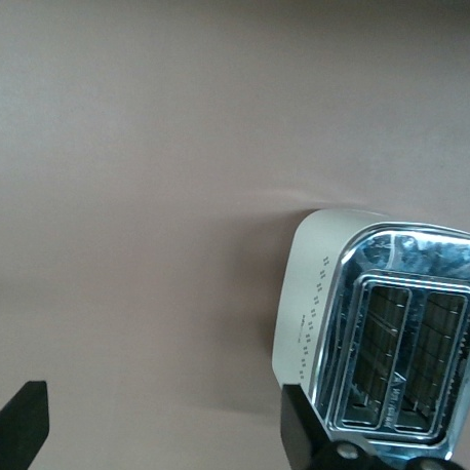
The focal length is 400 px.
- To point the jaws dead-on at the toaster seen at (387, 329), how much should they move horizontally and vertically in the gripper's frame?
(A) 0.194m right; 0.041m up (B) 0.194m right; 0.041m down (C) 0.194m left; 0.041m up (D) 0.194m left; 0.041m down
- B
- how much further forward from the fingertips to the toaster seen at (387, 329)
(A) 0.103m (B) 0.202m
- B
